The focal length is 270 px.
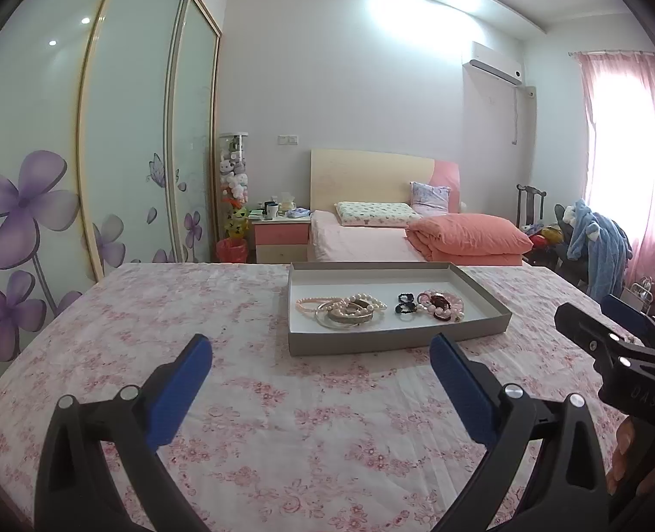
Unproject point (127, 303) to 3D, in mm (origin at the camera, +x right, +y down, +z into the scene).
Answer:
(-345, 66, 361)

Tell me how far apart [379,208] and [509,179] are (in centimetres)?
186.5

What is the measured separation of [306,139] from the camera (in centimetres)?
215.6

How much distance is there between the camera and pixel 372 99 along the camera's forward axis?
2.066 m

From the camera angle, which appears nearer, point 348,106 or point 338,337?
point 338,337

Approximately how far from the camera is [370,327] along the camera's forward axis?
0.357 metres

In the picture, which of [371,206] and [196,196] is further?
[371,206]

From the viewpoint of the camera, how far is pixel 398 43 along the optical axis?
1.838 m

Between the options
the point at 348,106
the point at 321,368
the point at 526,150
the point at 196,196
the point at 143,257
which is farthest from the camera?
the point at 526,150

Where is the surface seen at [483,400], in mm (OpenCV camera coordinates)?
(49, 42, 65)

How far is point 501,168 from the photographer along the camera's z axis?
7.984 feet

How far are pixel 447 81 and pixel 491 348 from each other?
2.820 metres

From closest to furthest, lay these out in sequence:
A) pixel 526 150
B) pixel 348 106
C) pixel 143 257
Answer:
pixel 143 257 → pixel 348 106 → pixel 526 150

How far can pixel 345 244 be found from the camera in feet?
5.268

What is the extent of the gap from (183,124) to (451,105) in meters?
2.449

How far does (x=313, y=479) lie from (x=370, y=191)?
234.9 cm

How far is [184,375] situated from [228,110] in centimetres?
249.8

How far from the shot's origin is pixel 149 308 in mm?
359

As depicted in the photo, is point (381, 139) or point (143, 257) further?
point (381, 139)

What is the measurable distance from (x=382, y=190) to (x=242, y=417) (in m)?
2.343

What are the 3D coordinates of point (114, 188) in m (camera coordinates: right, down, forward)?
(-0.921, -0.334, 0.837)

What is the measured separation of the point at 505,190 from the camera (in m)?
2.533

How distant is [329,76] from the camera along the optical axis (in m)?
1.943
